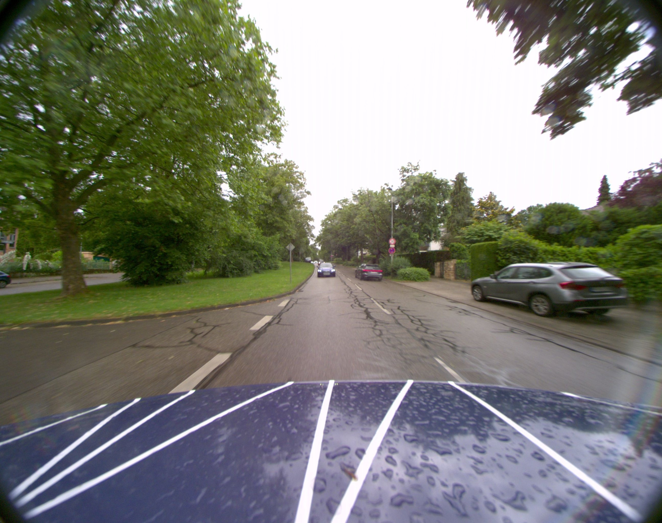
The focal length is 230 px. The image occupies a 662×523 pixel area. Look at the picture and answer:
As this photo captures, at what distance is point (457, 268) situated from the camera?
60.4 ft

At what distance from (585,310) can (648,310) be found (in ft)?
10.5

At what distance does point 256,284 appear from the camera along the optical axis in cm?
1511

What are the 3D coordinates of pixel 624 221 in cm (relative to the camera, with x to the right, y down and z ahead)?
(1651, -240, 1316)

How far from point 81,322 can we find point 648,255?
55.6ft

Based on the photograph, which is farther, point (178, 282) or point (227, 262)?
point (227, 262)

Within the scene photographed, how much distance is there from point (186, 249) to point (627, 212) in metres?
26.5

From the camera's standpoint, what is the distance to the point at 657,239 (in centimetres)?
707

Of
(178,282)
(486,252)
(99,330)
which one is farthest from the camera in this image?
(178,282)

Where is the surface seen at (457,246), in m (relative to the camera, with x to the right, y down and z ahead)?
(12.18, -1.69, 22.56)

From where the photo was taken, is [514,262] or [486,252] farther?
[486,252]

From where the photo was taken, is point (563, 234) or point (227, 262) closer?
point (563, 234)

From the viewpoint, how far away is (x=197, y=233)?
14.8m

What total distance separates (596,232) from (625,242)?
29.4ft

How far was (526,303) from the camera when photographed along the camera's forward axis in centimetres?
713

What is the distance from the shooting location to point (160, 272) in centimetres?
1518

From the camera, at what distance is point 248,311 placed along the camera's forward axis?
810 cm

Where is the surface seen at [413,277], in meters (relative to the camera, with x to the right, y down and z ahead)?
(6.57, 1.05, 18.70)

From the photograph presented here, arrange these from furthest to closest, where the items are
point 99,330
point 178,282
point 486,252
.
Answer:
1. point 178,282
2. point 486,252
3. point 99,330

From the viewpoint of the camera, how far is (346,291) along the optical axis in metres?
12.7

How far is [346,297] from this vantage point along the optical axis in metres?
10.7

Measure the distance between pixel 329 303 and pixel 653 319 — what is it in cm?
944

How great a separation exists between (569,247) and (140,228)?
2477cm
